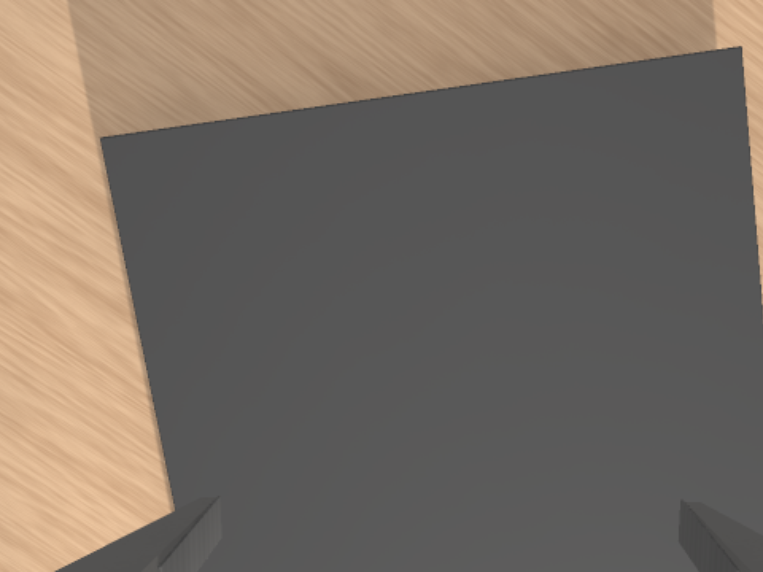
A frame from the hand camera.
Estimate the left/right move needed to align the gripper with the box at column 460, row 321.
3 mm to the right
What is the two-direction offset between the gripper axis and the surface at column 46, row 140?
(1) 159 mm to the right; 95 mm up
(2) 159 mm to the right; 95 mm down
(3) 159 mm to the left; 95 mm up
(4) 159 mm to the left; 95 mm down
(3)
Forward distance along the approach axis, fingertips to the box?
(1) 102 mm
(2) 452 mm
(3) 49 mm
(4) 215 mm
(1)
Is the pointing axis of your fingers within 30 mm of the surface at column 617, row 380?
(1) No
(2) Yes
(1)
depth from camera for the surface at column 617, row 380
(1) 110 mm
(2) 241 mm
(2)
